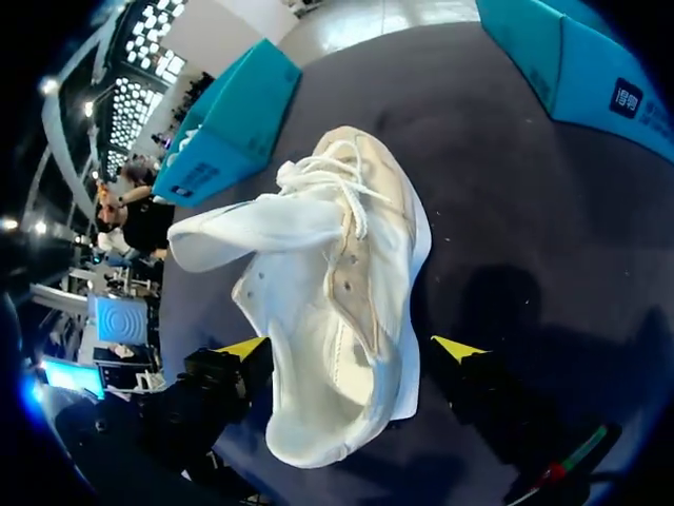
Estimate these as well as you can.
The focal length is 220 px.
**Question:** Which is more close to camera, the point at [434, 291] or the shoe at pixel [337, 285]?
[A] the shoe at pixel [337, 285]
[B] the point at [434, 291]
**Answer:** A

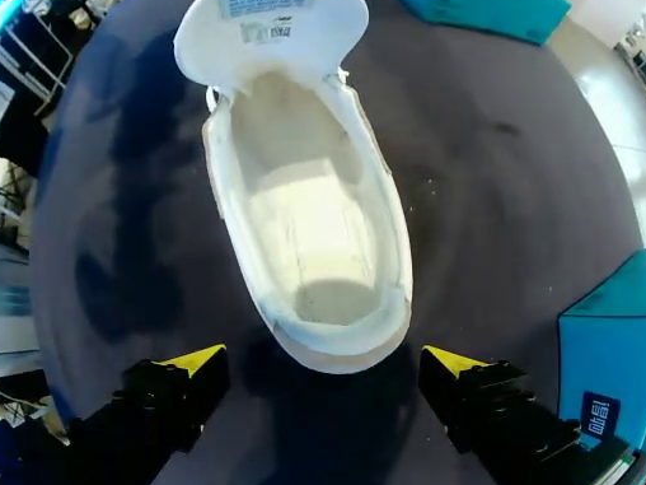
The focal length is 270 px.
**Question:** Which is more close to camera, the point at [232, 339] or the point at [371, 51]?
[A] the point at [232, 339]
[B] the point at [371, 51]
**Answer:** A

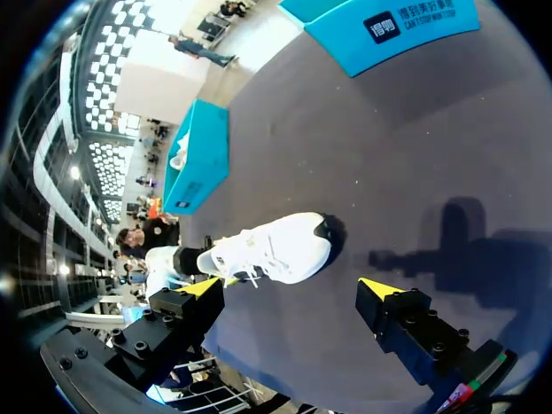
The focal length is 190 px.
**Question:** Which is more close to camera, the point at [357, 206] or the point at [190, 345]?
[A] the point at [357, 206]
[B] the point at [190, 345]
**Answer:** B

